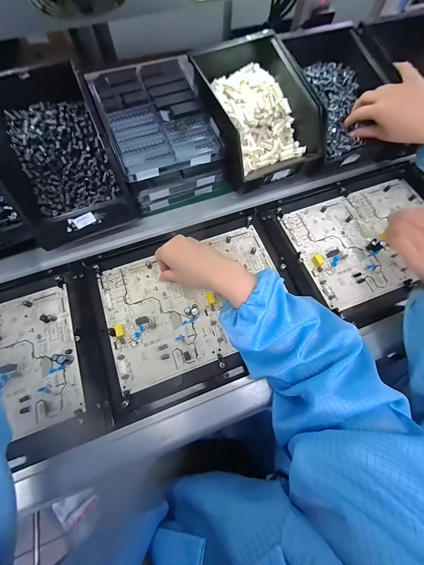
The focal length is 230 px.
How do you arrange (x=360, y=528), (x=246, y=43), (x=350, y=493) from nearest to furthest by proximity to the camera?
(x=360, y=528), (x=350, y=493), (x=246, y=43)

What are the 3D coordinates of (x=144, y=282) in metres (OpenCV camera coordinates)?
(-0.114, 0.000, 0.393)

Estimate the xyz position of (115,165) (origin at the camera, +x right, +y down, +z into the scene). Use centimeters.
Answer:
(-13.8, -16.8, 33.5)

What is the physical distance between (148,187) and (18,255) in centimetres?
24.5

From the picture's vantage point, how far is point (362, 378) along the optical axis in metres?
0.249

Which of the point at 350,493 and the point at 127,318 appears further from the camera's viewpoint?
the point at 127,318

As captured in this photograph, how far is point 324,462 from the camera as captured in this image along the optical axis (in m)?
0.193

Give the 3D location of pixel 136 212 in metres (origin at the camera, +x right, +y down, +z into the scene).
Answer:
(-0.127, -0.119, 0.395)

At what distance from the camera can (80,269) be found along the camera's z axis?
0.391 meters

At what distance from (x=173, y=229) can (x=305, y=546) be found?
1.349ft

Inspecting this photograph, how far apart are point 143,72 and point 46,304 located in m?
0.434

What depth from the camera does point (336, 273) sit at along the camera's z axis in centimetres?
40.2

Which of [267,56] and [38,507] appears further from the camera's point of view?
[267,56]

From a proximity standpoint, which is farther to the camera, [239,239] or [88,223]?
[239,239]

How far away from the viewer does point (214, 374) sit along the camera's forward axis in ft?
1.120

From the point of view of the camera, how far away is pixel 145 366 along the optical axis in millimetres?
344

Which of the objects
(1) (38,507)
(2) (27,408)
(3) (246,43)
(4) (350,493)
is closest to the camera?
(4) (350,493)

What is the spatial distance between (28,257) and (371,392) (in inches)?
20.40

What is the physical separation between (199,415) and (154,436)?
0.062 meters

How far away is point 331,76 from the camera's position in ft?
1.415

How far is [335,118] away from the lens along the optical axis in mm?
430

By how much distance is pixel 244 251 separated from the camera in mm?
417

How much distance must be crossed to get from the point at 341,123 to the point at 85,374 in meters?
0.606
